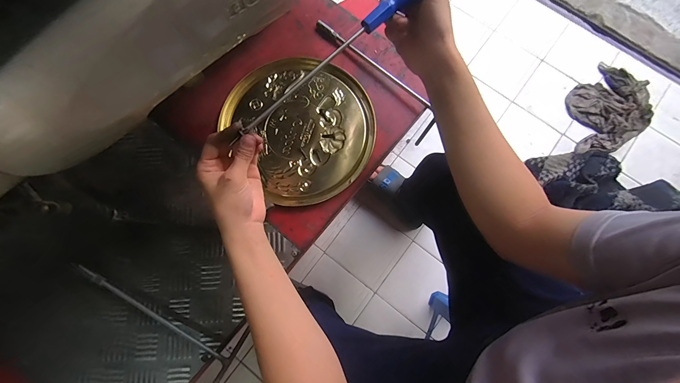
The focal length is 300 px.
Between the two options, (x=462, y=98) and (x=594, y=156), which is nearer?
(x=462, y=98)

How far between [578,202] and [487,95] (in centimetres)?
43.2

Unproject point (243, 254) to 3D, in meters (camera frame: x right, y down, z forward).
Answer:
(-0.112, 0.073, 0.341)

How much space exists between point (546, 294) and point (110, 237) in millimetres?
659

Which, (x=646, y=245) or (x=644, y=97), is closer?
(x=646, y=245)

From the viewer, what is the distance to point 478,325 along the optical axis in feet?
1.571

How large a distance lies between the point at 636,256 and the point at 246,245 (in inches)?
14.48

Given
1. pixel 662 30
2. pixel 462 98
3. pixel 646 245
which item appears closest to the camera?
pixel 646 245

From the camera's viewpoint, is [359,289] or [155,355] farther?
[359,289]

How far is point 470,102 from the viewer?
35.8 cm

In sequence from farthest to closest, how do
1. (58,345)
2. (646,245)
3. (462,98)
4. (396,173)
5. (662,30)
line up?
(662,30), (396,173), (58,345), (462,98), (646,245)

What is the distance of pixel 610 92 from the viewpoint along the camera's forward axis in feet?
3.102

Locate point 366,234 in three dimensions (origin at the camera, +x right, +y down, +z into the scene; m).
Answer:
(0.084, 0.133, 0.923)

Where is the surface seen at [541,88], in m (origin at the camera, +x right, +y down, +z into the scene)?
(0.674, -0.343, 0.988)

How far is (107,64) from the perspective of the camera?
210 millimetres

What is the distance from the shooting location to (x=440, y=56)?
0.344 meters

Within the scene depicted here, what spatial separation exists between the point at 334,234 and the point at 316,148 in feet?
1.552

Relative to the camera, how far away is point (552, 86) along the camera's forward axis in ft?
3.239

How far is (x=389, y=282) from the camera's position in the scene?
895 millimetres

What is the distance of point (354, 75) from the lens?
52.3cm

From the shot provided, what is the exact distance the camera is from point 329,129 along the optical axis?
19.80 inches

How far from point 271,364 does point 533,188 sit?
1.196 ft

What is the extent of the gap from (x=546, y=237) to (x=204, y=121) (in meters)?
0.535
